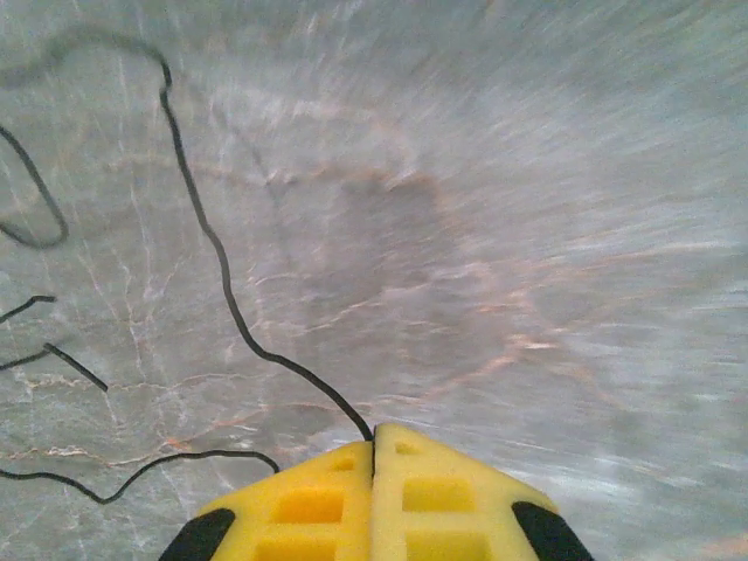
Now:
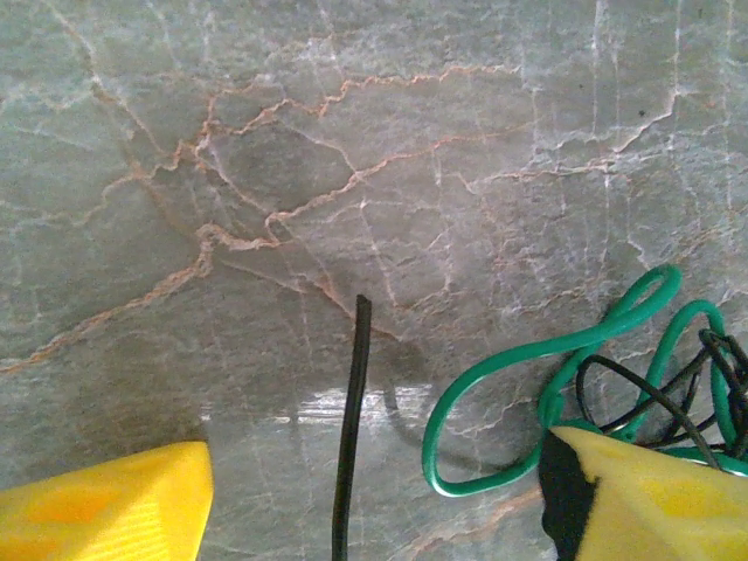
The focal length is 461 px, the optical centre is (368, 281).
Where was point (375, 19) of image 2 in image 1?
[618, 225]
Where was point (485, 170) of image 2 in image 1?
[689, 305]
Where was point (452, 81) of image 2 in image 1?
[666, 254]
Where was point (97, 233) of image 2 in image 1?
[462, 337]
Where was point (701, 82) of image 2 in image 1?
out of view
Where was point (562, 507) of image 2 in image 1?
on the gripper
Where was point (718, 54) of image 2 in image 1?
out of view
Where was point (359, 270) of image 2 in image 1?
[600, 364]
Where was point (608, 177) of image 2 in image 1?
out of view
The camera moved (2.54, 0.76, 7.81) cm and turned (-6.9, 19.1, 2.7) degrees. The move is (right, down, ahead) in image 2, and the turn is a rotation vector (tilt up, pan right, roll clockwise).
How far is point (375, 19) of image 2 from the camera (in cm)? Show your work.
Match in image 1: (618, 225)
Lens distortion: small
Corrected for the turn = (618, 225) rotated by (6.9, -19.1, -2.7) degrees = (443, 169)
Disparity in y = 169 - 19 = 150 px
Pixels from centre = 169 - 281 = -112 px
Depth = (focal length * move down - pixels from centre * move ahead) / disparity = (461 * 0.76 - (-112) * 7.81) / 150 = (350.36 - (-874.72)) / 150 = 1225.08 / 150 = 8.2 cm
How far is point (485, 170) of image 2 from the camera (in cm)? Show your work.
Match in image 1: (689, 305)
Lens distortion: small
Corrected for the turn = (689, 305) rotated by (6.9, -19.1, -2.7) degrees = (498, 240)
Disparity in y = 240 - 170 = 70 px
Pixels from centre = 240 - 281 = -41 px
Depth = (focal length * move down - pixels from centre * move ahead) / disparity = (461 * 0.76 - (-41) * 7.81) / 70 = (350.36 - (-320.21)) / 70 = 670.57 / 70 = 9.6 cm
